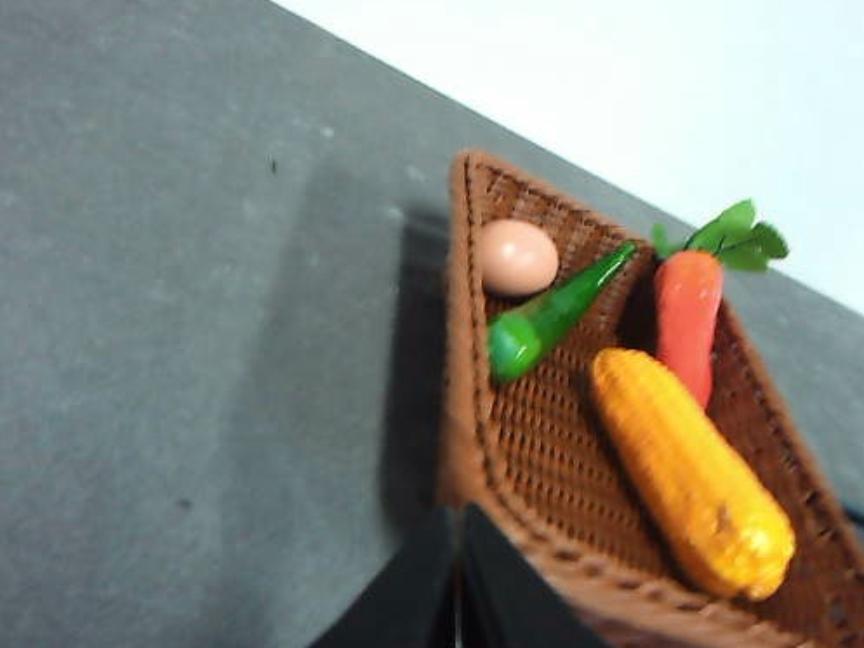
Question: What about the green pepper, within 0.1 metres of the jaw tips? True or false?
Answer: False

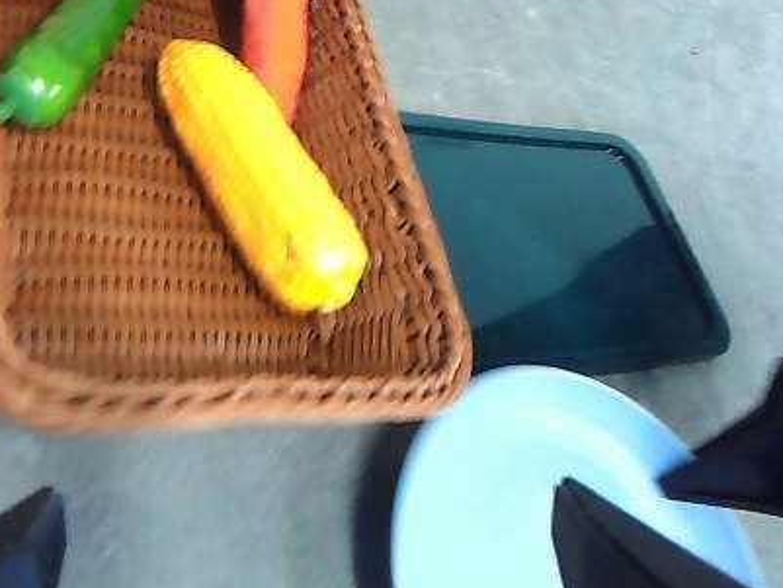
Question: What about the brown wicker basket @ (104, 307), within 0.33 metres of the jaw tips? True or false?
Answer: True

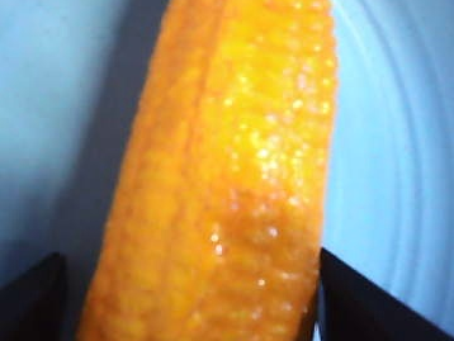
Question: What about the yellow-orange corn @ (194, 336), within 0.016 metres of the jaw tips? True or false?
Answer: False

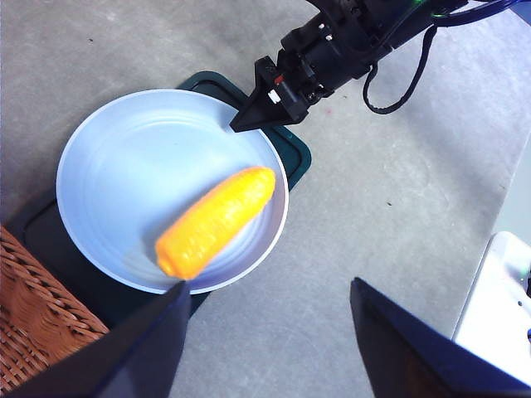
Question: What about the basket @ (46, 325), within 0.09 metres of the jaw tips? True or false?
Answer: False

